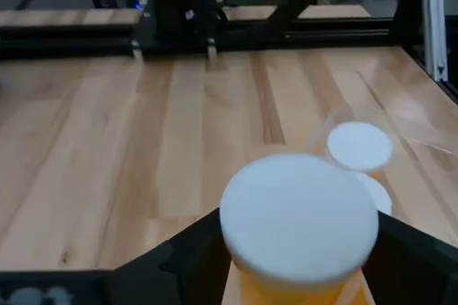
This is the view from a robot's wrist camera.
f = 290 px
**Question:** Looking at the picture, what's the actual width of the white cap at (299,220)?
**Answer:** Approximately 0.043 meters

**Question:** What is the distance between the camera and the white cap at (299,220)?
**Answer:** Approximately 0.079 meters

